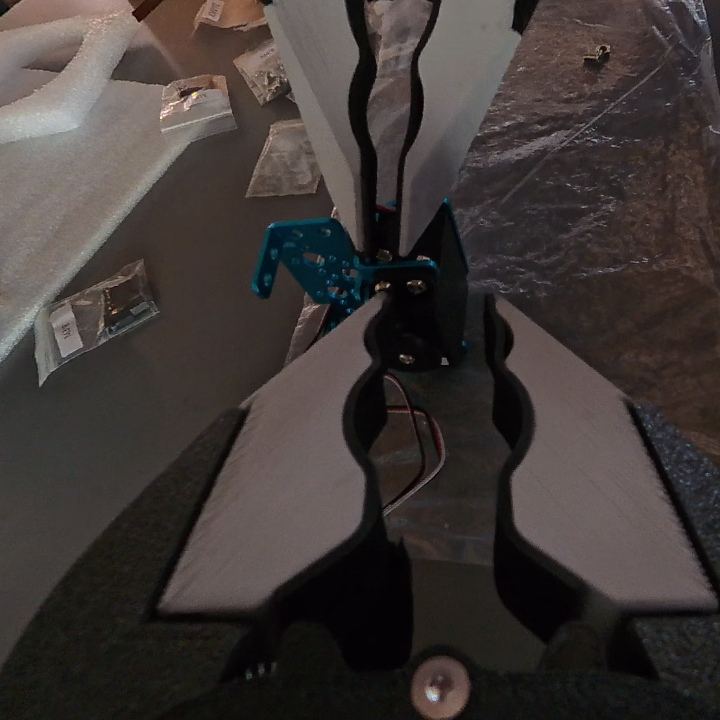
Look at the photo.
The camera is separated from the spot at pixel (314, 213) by 0.26 meters.
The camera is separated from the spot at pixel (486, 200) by 0.23 meters.
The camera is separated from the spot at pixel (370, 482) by 0.08 meters.
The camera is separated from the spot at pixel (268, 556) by 0.07 meters.
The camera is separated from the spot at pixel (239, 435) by 0.09 meters.
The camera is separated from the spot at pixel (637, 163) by 0.21 meters.
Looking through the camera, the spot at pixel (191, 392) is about 0.23 meters away.
